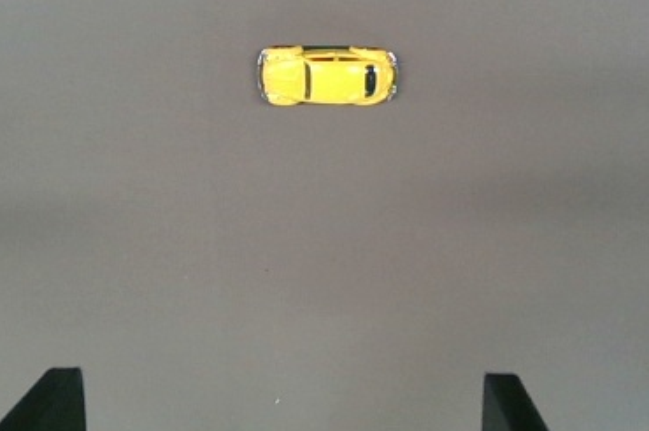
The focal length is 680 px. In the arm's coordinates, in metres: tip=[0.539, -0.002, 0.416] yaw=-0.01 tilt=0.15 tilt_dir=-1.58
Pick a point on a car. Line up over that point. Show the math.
Car: at (327, 77)
Going straight down, the gripper lands at: (314, 87)
Offset right in the picture: about 0.010 m
Offset up in the picture: about 0.007 m
Picture right, in the arm's axes = (cos(yaw), sin(yaw)) = (cos(-0.01), sin(-0.01)) = (1.000, -0.010)
Picture up, in the arm's axes = (-sin(yaw), cos(yaw)) = (0.010, 1.000)
Move = offset right * picture right + offset up * picture up = 0.010 * (1.000, -0.010) + 0.007 * (0.010, 1.000) = (0.010, 0.007) m
Goal = tip + move = (0.539, -0.002) + (0.010, 0.007) = (0.549, 0.005) m
Length of the move = sqrt(0.010^2 + 0.007^2) = 0.012 m
Lined up before moving (within 0.02 m)? 0.012 < 0.02, so yes
